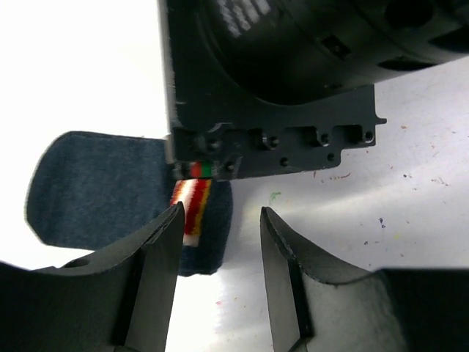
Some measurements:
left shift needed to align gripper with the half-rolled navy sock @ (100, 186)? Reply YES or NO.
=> YES
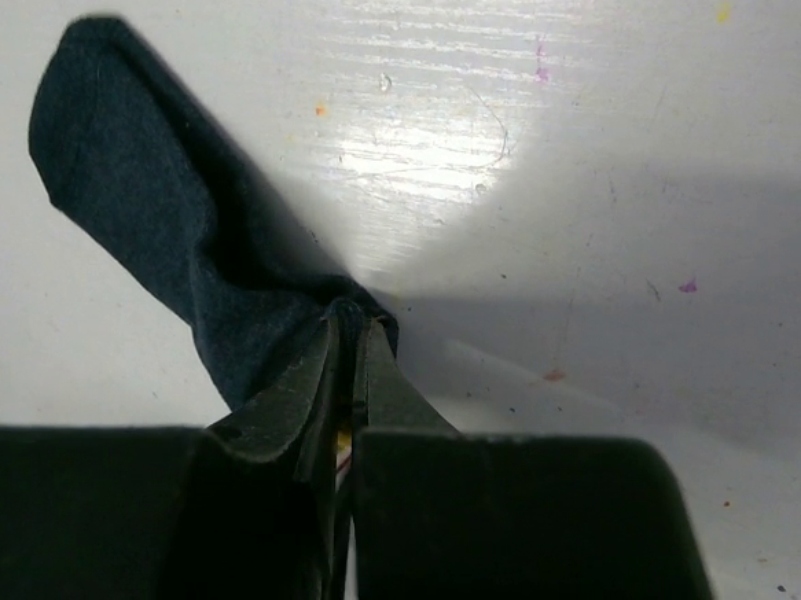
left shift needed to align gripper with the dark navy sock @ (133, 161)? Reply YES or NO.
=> YES
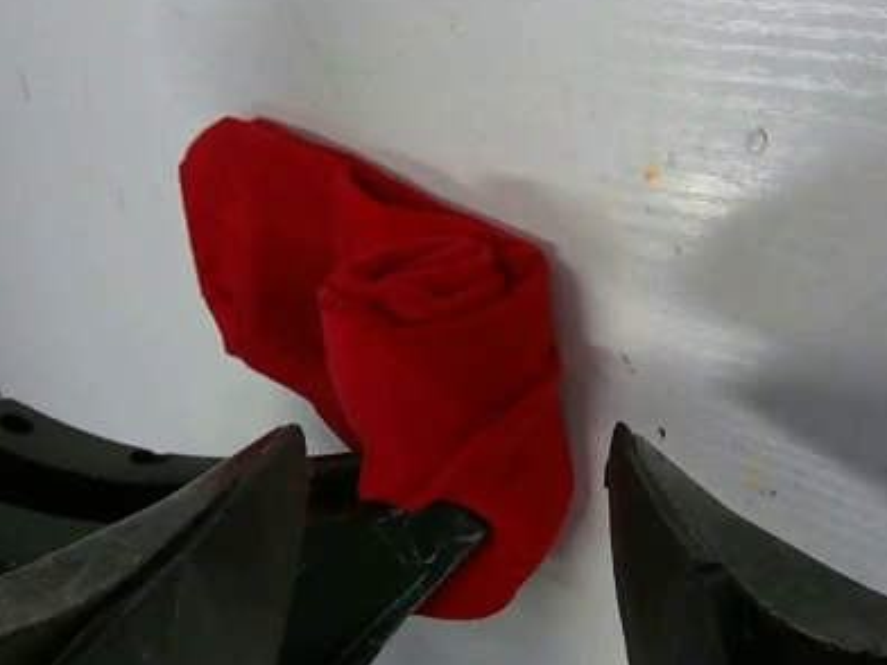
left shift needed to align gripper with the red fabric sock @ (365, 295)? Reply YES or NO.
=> YES
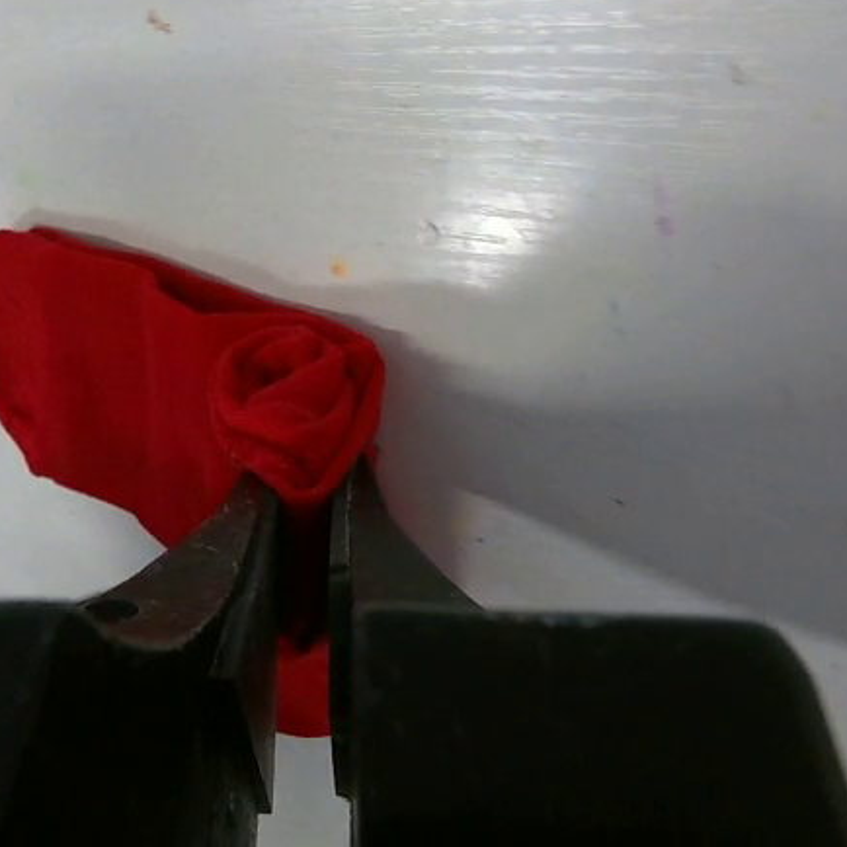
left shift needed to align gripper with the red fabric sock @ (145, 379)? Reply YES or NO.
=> YES
